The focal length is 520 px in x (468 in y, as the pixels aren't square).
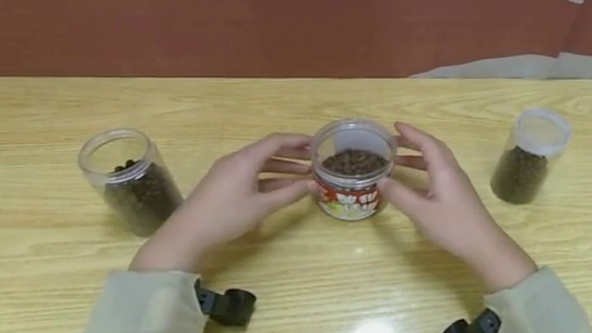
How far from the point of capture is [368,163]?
0.541m

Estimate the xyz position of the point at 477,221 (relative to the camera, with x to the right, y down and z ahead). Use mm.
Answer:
(146, 53, 416)

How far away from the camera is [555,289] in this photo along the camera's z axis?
0.378 m

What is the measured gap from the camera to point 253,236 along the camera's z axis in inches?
21.25

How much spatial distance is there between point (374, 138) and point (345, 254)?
0.433 ft

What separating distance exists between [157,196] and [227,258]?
0.292ft

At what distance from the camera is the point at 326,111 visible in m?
0.633

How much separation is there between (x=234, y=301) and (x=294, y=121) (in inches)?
9.17

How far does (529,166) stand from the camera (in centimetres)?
50.2

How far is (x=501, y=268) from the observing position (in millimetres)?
400

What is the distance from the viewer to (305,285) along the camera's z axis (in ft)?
1.667

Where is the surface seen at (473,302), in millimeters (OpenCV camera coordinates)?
(161, 142, 477)

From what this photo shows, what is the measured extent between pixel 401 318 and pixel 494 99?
0.316m

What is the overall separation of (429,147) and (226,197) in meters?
0.174

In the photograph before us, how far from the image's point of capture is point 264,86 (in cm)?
66.3

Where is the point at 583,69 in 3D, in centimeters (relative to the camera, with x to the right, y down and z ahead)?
(37.7, -13.8, 61.5)

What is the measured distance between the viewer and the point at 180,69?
2.174ft
